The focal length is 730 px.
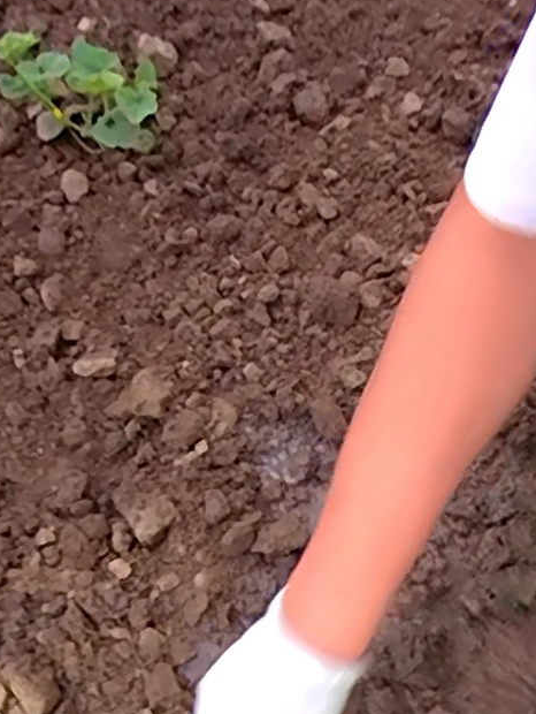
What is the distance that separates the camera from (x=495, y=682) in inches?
18.63

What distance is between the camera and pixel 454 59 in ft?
2.795

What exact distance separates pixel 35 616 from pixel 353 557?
32.0cm

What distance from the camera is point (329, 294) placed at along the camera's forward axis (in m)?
0.666

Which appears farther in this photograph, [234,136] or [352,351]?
[234,136]

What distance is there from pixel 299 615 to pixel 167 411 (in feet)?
0.983

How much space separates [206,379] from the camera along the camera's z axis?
65.8cm

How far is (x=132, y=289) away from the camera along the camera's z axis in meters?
0.732

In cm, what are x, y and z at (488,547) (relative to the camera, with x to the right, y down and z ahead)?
(16.3, 14.0, 52.0)

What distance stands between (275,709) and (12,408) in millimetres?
395

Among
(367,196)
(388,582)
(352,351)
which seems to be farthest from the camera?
(367,196)

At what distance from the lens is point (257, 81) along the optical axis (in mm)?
877

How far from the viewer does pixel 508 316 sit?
342mm

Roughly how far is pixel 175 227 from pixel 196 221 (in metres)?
0.022

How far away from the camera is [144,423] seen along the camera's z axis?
2.078 ft

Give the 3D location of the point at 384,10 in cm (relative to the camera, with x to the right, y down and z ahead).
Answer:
(14.5, -42.4, 92.4)

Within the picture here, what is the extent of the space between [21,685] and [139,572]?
0.114m

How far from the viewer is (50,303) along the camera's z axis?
72.1cm

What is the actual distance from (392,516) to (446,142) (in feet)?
1.774

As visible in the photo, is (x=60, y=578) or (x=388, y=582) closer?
(x=388, y=582)

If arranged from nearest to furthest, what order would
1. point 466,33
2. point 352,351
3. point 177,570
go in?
point 177,570, point 352,351, point 466,33

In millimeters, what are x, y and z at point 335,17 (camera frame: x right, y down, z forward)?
(84, -414, 924)

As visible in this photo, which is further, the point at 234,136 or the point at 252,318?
the point at 234,136
